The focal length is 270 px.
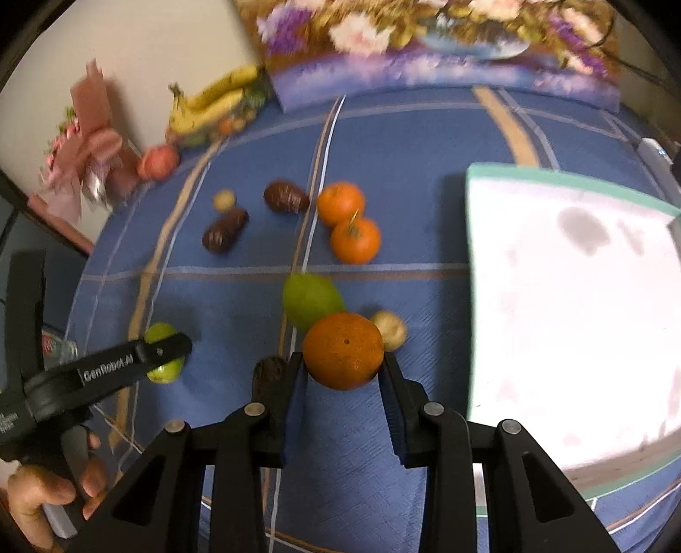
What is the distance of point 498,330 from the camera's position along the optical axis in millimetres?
144

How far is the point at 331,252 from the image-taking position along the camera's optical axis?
0.210 m

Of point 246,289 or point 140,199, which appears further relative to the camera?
point 140,199

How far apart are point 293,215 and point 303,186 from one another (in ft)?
0.116

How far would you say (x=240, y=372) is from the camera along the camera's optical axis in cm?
18.7

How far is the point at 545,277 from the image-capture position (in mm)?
146

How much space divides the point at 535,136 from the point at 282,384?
31.6 centimetres

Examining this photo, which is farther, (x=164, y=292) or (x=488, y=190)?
(x=164, y=292)

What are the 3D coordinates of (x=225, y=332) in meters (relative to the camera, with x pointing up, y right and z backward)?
(-0.047, -0.099, -0.208)

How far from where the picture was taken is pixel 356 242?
0.179 meters

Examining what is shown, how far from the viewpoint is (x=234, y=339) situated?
0.664 feet

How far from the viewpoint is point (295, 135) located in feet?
1.001

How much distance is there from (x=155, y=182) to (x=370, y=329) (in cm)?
55.8

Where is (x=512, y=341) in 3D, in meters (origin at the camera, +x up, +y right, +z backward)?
(-0.040, 0.108, -0.138)

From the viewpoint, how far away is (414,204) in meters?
0.205

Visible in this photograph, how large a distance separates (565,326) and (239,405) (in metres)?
0.243

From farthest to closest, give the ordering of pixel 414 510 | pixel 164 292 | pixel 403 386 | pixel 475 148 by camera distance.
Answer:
pixel 164 292, pixel 475 148, pixel 414 510, pixel 403 386
